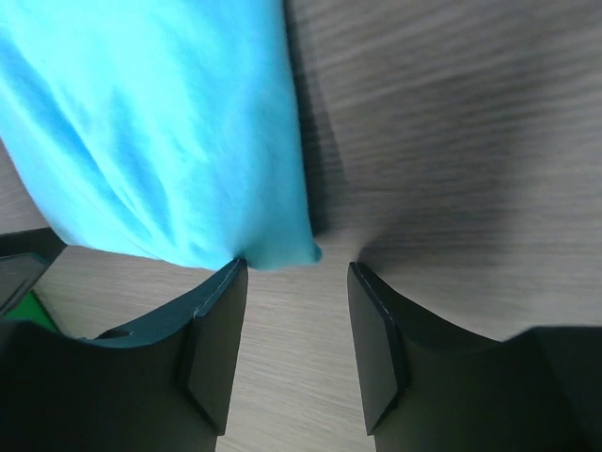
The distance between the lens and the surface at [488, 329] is 13 centimeters.
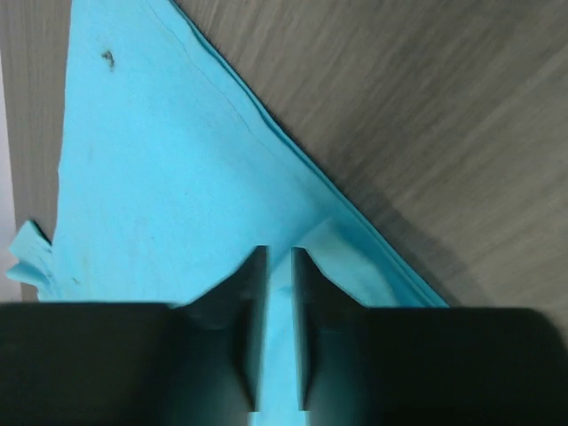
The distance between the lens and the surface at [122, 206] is 29 centimeters.
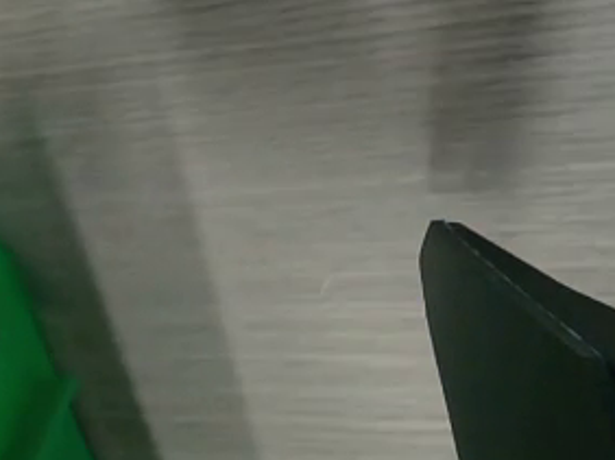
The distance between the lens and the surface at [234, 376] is 21 centimeters.
